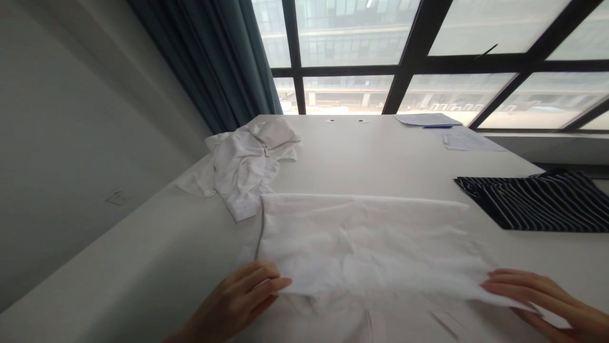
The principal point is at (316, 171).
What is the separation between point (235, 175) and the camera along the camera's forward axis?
453 mm

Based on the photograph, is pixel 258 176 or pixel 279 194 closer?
pixel 279 194

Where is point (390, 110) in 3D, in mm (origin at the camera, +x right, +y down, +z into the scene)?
(637, -696, 1289)

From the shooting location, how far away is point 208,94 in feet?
3.642

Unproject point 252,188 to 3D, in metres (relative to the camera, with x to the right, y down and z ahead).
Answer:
(-0.189, 0.066, 0.436)

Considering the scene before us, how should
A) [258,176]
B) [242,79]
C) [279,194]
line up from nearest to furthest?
1. [279,194]
2. [258,176]
3. [242,79]

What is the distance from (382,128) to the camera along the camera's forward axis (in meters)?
0.795

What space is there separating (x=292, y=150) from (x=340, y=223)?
0.414 metres

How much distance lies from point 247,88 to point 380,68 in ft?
3.259

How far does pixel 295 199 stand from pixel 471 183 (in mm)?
506

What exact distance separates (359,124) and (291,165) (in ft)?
1.836

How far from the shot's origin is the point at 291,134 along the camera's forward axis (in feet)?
1.980

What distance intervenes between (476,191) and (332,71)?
1.361 m

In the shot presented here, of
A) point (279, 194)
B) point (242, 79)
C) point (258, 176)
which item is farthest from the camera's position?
point (242, 79)

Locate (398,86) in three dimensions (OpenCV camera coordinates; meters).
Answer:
(0.620, -0.852, 1.124)

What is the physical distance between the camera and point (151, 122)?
1.151 meters

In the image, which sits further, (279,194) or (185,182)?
(185,182)

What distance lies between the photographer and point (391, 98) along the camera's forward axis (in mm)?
1212

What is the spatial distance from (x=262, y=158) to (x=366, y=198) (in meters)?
0.374

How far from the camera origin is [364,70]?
112.1 cm

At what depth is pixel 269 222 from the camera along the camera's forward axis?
1.100ft

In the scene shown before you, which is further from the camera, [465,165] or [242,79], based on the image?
[242,79]

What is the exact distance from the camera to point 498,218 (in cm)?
34.6
